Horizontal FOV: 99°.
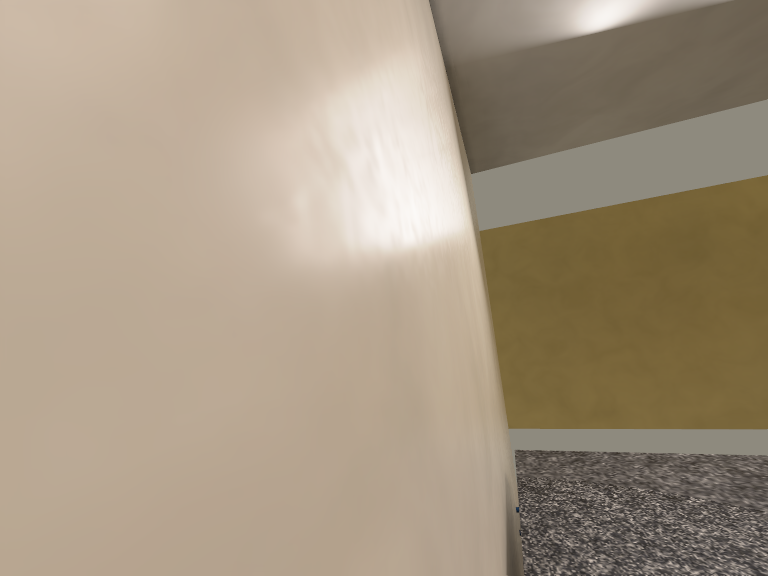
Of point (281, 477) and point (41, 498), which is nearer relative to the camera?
point (41, 498)

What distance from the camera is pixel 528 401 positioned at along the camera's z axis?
425.0cm

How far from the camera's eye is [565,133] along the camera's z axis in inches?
87.64

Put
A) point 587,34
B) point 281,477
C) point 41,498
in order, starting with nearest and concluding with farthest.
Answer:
point 41,498
point 281,477
point 587,34

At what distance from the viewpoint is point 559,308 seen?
4195mm

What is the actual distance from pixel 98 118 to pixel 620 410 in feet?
16.50

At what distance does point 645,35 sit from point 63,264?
217.6cm

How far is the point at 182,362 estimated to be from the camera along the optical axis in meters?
0.10

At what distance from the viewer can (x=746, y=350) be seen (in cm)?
354.6

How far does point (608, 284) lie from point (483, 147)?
2864 mm

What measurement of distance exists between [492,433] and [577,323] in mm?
3649

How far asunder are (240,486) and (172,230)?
0.300 feet

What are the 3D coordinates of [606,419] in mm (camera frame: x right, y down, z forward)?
(2691, 1591, 3945)

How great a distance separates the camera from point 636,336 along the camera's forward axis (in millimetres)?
3895

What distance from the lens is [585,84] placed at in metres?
1.75

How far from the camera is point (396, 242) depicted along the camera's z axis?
0.35 metres

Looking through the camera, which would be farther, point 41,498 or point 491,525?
point 491,525

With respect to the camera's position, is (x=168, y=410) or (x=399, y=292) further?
(x=399, y=292)

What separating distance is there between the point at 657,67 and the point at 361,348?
2.35 metres

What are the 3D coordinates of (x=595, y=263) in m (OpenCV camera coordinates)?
(2.652, -0.307, 4.089)

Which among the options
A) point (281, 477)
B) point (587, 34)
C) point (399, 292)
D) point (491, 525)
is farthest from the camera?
point (587, 34)

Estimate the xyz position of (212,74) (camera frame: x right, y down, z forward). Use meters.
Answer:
(-0.069, -0.086, 0.131)

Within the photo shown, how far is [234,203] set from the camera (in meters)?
0.13
